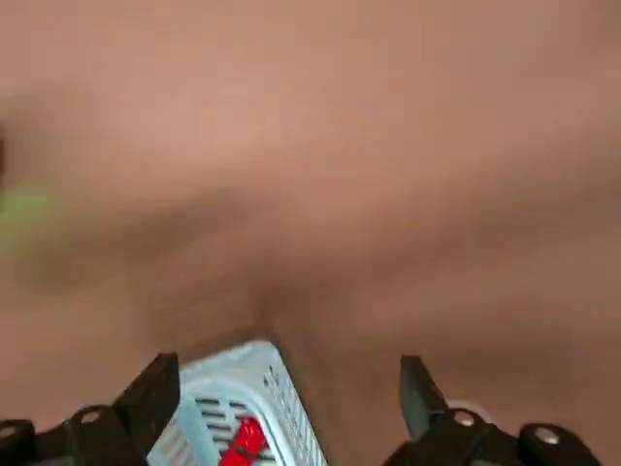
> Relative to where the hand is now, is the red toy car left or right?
left
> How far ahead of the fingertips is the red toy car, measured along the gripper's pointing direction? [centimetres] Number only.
32.8
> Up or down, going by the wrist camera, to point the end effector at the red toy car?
down
